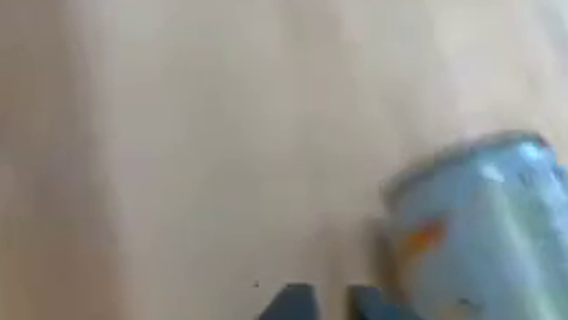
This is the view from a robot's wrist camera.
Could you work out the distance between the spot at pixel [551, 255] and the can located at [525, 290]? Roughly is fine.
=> 12 millimeters
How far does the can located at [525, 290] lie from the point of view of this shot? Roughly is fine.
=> 184 millimeters
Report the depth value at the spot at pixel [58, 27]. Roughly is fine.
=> 220 millimeters
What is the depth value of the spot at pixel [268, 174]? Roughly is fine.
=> 227 millimeters
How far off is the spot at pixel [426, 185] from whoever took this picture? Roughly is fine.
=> 205 millimeters
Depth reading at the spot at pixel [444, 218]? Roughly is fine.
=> 199 millimeters
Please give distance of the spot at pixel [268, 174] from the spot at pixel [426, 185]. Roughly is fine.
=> 51 millimeters
